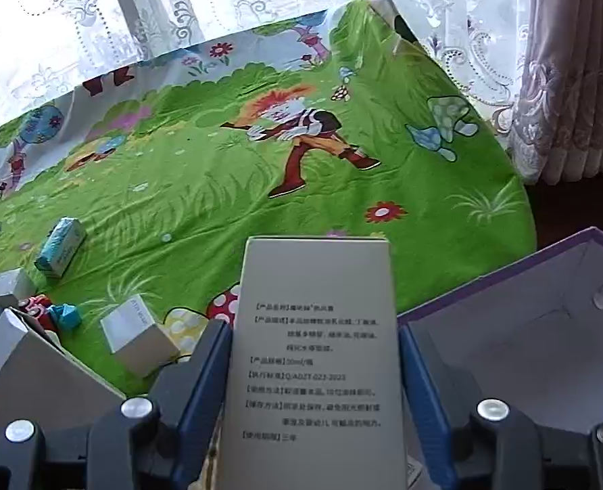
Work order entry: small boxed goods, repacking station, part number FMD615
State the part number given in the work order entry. The part number is FMD615.
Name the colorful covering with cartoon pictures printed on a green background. A cartoon-print tablecloth
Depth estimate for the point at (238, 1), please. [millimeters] 695 mm
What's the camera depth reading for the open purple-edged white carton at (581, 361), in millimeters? 315 mm
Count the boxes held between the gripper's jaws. There is one box between the jaws.
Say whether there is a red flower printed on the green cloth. Yes, a red flower is printed on the green cloth.
